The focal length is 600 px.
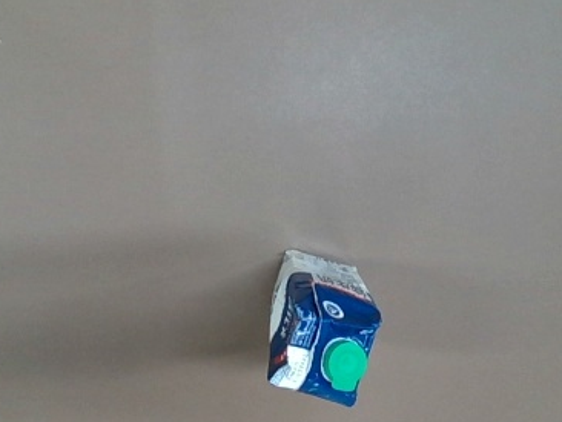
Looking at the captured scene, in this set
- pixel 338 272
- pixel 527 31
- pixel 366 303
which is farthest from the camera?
pixel 527 31

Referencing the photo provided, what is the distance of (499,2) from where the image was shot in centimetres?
59.7

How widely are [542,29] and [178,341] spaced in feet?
1.58

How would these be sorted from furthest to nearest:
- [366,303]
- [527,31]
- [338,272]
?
1. [527,31]
2. [338,272]
3. [366,303]

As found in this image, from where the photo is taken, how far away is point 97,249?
603mm

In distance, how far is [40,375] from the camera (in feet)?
2.01

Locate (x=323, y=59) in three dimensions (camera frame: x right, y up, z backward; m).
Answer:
(0.041, 0.148, -0.595)

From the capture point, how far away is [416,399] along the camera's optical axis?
634 mm

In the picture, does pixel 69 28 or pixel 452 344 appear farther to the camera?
pixel 452 344

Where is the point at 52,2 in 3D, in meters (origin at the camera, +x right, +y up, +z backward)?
(-0.223, 0.204, -0.579)

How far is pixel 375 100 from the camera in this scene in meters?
0.60

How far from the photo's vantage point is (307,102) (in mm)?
599

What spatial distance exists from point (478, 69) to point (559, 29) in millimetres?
87

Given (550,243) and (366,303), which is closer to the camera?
(366,303)

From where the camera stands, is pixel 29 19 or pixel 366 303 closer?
pixel 366 303

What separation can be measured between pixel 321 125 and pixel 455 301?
230 mm

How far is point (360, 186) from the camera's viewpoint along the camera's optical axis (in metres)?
0.61

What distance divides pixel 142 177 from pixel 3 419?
0.31 meters

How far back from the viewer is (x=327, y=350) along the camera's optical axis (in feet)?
1.38

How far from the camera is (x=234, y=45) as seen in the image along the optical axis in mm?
590

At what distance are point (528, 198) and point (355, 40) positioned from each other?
0.779ft

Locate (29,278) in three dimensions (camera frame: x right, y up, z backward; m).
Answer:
(-0.262, -0.070, -0.603)

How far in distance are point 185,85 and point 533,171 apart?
0.36 m
